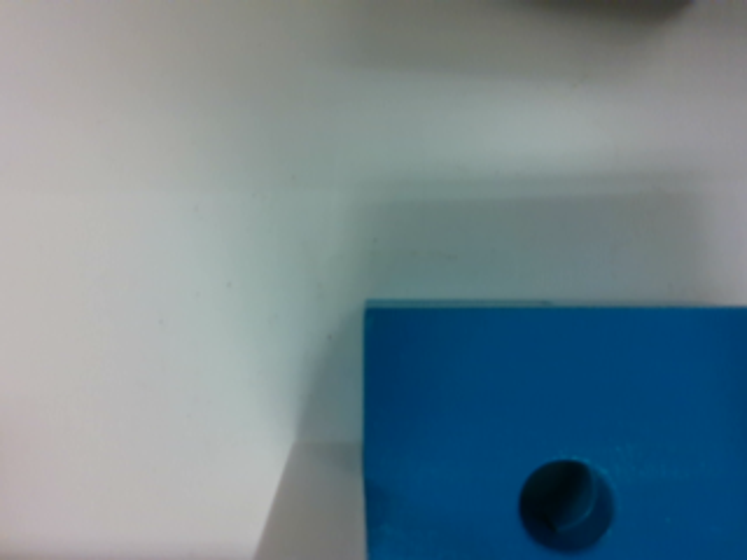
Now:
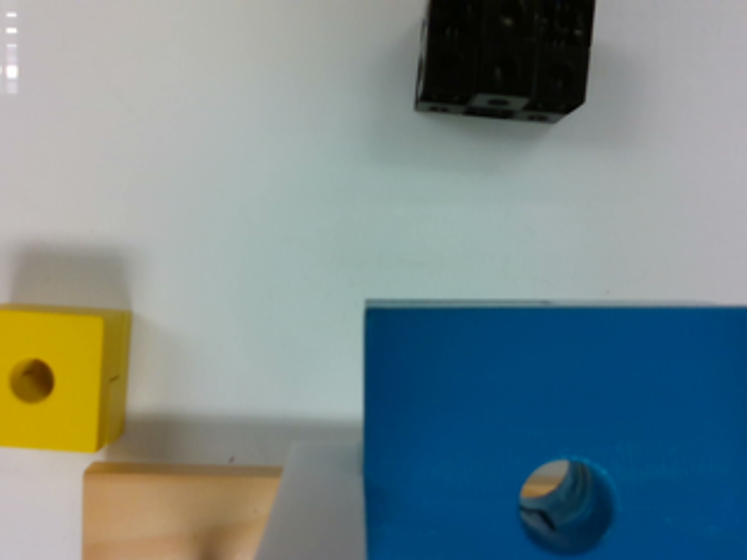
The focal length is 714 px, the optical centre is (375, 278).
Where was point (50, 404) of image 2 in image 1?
out of view
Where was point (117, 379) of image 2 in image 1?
out of view
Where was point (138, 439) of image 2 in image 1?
out of view
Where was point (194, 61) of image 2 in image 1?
out of view
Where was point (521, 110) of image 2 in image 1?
out of view
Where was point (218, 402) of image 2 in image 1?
[65, 527]
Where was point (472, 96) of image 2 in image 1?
out of view
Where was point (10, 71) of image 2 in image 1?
out of view
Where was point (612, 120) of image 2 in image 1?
out of view
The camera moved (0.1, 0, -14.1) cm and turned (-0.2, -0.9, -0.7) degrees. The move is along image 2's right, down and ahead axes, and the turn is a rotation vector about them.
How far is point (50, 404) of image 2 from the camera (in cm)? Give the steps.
In image 1: out of view, so can't triangulate
Estimated depth ≈ 26.3 cm
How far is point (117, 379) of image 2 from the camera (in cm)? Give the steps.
In image 1: out of view, so can't triangulate
Estimated depth ≈ 27.9 cm
